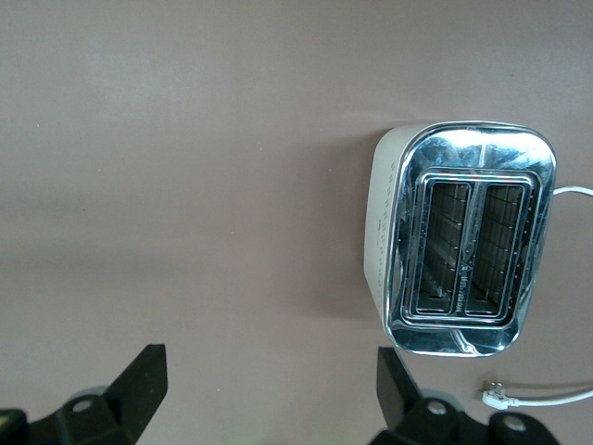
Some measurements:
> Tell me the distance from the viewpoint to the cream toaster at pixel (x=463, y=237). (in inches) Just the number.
14.3
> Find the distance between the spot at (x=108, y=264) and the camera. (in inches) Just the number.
22.2
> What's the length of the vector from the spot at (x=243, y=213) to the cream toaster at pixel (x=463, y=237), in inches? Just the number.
12.1
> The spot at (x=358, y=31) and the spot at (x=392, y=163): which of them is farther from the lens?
spot at (x=358, y=31)
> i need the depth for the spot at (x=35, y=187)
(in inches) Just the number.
21.1
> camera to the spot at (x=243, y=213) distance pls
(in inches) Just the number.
21.2
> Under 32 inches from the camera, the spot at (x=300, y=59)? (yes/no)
yes
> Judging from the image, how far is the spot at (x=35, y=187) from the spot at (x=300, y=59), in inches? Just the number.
17.2
